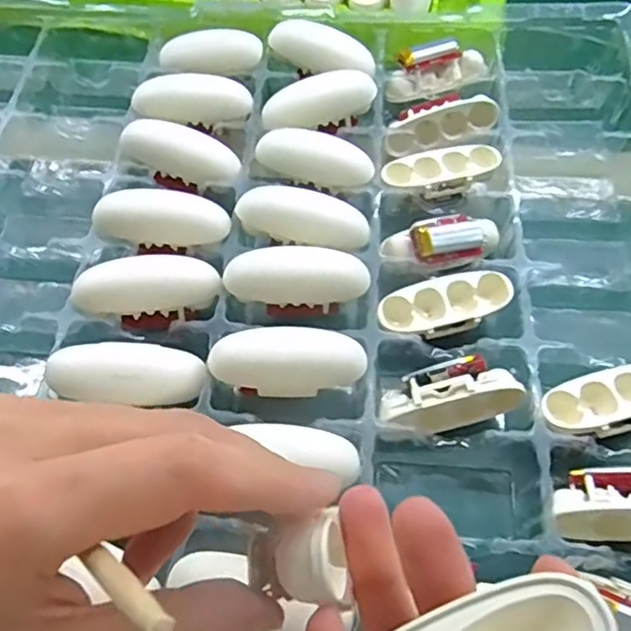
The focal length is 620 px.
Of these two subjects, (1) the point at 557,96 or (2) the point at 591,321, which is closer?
(2) the point at 591,321

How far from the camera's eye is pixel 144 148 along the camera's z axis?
33.5 centimetres

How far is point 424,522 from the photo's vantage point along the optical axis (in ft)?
0.45

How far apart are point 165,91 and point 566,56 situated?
0.819 feet

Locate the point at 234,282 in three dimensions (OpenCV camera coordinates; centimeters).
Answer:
(-3.8, -1.6, 29.2)

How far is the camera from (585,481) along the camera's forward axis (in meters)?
0.26

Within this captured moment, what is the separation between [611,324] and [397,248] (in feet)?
0.38

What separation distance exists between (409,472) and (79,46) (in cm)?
34.6

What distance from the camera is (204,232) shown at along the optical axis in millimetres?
311

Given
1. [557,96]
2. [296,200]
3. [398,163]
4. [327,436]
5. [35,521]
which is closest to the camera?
[35,521]

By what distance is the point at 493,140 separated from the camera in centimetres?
35.1

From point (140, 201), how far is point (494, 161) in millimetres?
188

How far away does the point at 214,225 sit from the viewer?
311 millimetres

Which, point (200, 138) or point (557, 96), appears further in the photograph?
point (557, 96)

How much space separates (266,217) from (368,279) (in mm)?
60

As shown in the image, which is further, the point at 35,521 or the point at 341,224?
the point at 341,224

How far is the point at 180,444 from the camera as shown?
13.1 centimetres

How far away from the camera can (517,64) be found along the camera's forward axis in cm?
39.9

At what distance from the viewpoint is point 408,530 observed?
138 mm

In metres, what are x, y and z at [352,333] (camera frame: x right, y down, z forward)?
(0.017, 0.008, 0.283)

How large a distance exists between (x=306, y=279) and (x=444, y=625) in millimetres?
182

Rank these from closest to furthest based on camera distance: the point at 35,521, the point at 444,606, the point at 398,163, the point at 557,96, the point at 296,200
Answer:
the point at 35,521, the point at 444,606, the point at 296,200, the point at 398,163, the point at 557,96

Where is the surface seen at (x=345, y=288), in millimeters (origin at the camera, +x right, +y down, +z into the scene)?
(14, -13, 295)
